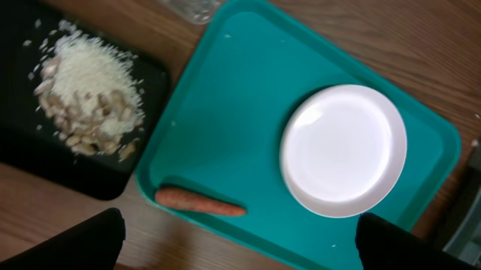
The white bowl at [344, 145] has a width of 180 mm.
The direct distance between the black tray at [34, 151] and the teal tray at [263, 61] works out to 319 mm.
